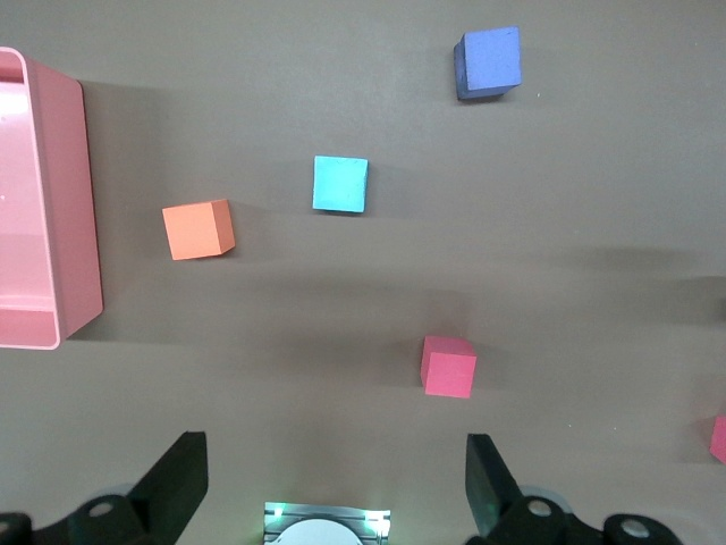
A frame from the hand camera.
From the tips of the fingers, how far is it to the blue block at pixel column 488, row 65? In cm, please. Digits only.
44.7
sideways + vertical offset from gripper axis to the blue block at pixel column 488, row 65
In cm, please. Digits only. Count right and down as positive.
14.1, -26.3
